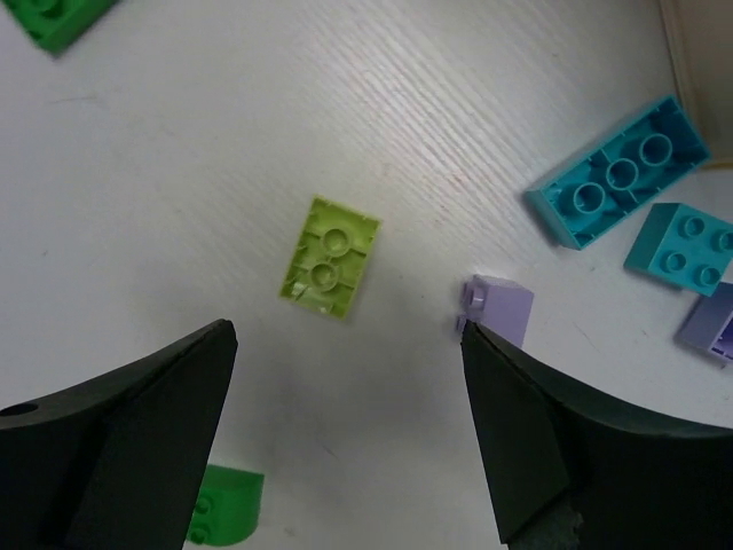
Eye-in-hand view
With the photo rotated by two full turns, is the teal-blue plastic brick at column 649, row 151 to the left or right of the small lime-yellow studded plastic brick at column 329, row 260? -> right
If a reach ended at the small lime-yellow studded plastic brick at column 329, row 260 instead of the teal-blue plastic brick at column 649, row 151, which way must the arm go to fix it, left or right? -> right
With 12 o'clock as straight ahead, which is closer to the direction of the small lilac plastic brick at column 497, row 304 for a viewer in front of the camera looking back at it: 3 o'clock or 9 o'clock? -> 9 o'clock
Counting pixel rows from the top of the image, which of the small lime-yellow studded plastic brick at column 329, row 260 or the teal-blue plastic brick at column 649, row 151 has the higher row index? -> the small lime-yellow studded plastic brick
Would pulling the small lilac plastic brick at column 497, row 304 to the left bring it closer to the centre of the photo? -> yes
